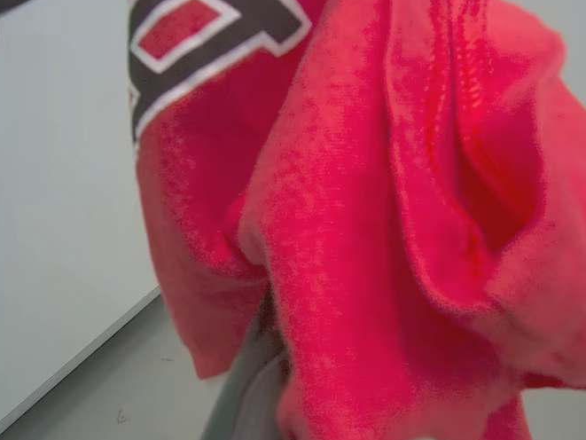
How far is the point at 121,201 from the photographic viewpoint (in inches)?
25.50

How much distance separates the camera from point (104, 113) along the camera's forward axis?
1.950 feet

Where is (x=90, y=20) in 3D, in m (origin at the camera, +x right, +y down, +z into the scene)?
(-0.255, -0.252, 0.551)

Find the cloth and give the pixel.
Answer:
(412, 231)

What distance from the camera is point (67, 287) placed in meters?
0.598

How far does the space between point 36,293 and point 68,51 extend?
1.018 ft

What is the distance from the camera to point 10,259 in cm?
52.1

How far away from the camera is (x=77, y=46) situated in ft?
1.782

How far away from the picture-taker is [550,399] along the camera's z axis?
581 millimetres

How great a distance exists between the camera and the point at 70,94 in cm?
54.7

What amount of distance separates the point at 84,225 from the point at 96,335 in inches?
7.12

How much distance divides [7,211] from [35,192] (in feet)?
0.132

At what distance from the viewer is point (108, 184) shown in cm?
62.5

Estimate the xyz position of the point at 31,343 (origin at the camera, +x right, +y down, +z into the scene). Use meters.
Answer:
(-0.349, 0.165, 0.565)
